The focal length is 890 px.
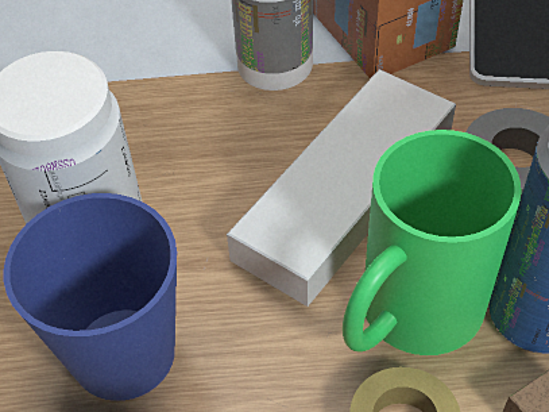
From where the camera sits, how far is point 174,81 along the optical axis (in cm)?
61.7

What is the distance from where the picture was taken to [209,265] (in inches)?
20.50

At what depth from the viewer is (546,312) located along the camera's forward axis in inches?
17.43

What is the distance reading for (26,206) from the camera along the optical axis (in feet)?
1.51

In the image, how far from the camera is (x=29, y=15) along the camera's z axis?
0.67 m

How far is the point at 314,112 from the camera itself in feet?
1.95

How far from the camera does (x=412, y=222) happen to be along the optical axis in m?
0.49
